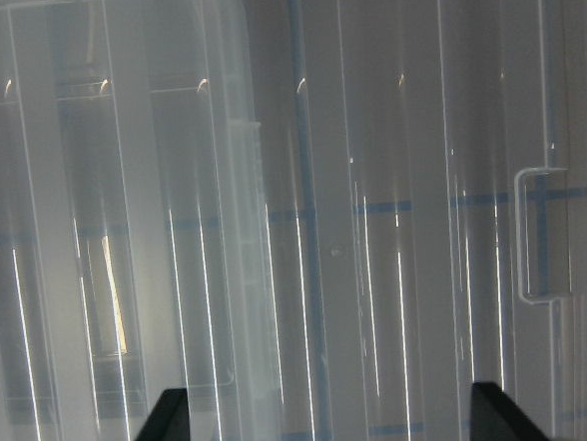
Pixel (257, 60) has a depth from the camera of 46 cm.
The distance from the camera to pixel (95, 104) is 46 cm.
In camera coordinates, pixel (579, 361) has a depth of 49 cm.
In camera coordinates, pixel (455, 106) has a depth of 47 cm.
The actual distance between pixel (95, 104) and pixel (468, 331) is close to 44 cm.
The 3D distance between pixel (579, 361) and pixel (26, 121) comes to 62 cm.
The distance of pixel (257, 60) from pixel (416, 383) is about 37 cm.
